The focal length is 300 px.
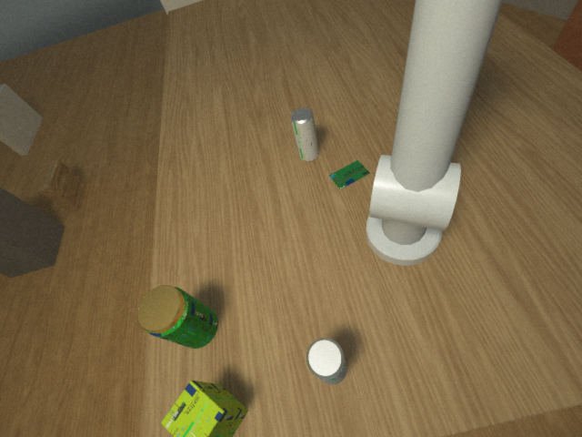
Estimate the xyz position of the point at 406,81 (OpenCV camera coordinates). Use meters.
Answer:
(0.143, -0.170, 0.370)

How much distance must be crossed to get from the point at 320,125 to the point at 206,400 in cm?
70.6

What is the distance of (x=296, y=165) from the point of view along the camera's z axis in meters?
0.787

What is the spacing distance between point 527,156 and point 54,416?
7.079 ft

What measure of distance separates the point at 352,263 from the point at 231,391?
0.330m

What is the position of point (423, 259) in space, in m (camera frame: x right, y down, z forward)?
(0.257, 0.080, 0.576)

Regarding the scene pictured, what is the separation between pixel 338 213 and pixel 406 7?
91.6 cm

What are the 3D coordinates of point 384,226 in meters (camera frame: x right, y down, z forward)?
(0.182, 0.015, 0.580)

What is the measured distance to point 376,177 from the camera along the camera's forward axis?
1.539 ft

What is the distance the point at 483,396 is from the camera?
461 mm

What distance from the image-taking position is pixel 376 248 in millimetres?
590

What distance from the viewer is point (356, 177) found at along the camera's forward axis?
2.382ft

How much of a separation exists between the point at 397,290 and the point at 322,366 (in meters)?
0.239

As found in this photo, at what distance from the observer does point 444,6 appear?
291 millimetres

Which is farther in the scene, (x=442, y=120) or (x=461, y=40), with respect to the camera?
(x=442, y=120)

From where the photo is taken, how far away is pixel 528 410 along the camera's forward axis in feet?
1.453

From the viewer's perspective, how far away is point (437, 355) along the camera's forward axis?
50.1 centimetres

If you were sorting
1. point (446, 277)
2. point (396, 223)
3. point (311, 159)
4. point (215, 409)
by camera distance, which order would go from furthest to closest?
point (311, 159)
point (446, 277)
point (396, 223)
point (215, 409)

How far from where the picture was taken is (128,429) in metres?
1.352

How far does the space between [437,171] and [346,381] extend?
1.222 feet

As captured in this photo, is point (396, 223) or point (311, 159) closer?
point (396, 223)

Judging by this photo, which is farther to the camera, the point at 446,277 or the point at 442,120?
the point at 446,277

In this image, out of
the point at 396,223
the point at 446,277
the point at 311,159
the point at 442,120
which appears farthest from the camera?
the point at 311,159
